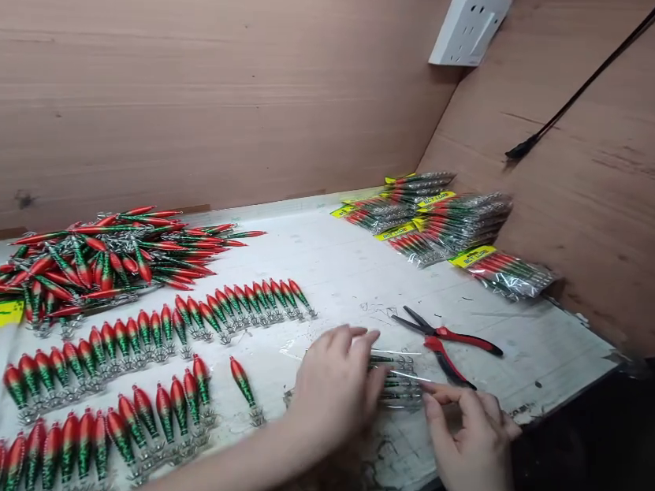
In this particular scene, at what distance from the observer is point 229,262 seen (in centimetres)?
46.5

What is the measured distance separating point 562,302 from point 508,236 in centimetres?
18.0

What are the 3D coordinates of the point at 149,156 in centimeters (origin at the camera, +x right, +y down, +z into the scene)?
(-26.3, -17.3, 37.8)

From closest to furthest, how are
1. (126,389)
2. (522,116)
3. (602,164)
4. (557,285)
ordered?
1. (126,389)
2. (602,164)
3. (522,116)
4. (557,285)

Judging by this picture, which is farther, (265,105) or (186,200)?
(186,200)

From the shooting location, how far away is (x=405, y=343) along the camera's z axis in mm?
360

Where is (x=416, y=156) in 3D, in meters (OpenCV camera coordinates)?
(0.205, -0.269, 0.592)

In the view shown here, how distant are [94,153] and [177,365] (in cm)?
39.6

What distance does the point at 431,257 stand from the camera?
1.649 feet

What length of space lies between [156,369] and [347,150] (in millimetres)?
553

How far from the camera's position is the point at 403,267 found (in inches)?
19.02

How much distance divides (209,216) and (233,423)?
44.4 cm

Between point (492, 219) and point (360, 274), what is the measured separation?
0.28 meters

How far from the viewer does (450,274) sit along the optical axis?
481 mm

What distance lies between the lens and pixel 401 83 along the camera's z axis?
42.9cm

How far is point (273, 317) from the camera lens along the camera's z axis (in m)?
0.37

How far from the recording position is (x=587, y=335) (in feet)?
1.31

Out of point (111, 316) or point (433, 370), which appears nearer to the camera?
point (433, 370)

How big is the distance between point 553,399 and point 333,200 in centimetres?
59.2

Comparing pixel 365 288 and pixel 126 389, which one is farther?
pixel 365 288

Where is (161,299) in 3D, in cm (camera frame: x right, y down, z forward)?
(-26.6, 11.5, 38.8)

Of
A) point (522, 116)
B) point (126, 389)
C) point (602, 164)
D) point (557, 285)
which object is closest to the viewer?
point (126, 389)

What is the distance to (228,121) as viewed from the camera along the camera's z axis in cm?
38.0
